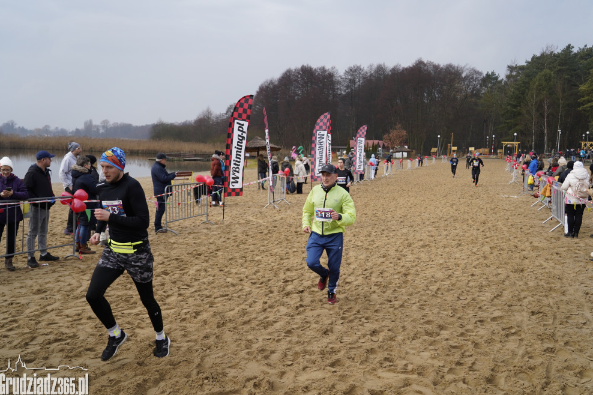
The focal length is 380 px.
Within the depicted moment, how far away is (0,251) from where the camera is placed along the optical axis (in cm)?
735

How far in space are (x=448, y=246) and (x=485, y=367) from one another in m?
4.73

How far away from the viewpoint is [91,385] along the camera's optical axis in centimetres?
333

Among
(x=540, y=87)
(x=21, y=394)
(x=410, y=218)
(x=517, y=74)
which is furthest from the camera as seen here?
(x=517, y=74)

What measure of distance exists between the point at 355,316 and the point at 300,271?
6.19 feet

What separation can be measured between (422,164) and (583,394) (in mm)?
45675

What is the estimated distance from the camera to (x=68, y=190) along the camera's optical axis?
777 centimetres

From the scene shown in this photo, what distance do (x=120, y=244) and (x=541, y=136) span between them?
247 ft

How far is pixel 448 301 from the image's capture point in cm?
528

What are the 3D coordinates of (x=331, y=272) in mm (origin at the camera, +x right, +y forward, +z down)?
(464, 5053, 996)

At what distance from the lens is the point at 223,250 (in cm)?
784

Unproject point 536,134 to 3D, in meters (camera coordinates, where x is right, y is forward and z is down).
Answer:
(39.73, 63.22, -10.49)

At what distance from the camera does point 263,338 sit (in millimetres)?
4200

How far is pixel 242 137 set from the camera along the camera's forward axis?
958cm

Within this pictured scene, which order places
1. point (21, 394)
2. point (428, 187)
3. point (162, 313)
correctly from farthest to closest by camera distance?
point (428, 187)
point (162, 313)
point (21, 394)

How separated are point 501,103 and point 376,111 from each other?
80.0 ft

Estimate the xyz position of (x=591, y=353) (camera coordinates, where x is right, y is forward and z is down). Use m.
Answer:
(3.02, 3.88, 1.59)

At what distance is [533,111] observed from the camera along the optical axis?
2402 inches

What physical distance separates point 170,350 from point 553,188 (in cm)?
1070

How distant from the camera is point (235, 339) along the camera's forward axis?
4168 millimetres

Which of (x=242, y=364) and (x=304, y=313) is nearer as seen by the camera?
(x=242, y=364)

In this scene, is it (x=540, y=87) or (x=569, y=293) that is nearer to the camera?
(x=569, y=293)

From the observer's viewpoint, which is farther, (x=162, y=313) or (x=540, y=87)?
(x=540, y=87)
